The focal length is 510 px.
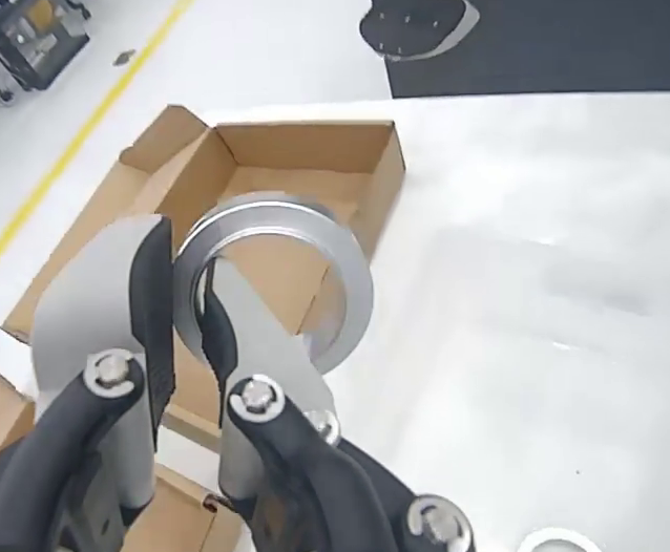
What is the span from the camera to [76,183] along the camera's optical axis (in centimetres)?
195.2

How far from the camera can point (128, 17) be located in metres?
2.764

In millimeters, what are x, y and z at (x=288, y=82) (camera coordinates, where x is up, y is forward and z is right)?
(740, 1937, -168)

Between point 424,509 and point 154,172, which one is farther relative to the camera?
point 154,172

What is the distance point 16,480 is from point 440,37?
0.916ft

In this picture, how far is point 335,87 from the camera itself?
6.029ft

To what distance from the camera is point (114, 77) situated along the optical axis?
2385 mm

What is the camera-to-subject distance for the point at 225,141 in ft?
1.918

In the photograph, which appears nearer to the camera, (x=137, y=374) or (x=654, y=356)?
(x=137, y=374)

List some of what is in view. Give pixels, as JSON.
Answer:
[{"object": "metal ring", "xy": [357, 296]}]

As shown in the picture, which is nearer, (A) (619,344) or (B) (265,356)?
(B) (265,356)

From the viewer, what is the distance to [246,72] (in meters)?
2.044

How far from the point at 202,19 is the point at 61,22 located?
1.028 metres

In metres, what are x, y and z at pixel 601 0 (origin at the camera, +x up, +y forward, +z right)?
(0.502, 1.038, 0.479)

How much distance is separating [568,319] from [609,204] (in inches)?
4.44

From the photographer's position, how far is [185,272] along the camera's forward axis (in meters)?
0.125

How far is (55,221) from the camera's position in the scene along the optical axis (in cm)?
184.2

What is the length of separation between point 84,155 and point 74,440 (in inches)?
91.22
